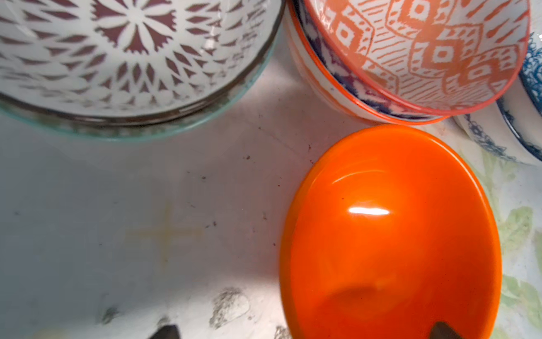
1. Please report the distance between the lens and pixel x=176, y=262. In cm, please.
15 centimetres
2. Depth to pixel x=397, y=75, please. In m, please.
0.15 metres
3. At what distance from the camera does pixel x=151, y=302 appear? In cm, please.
14 centimetres
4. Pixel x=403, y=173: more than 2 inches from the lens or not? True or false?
true
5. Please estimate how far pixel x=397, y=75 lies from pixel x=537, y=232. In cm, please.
19 centimetres
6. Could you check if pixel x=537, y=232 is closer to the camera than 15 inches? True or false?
true
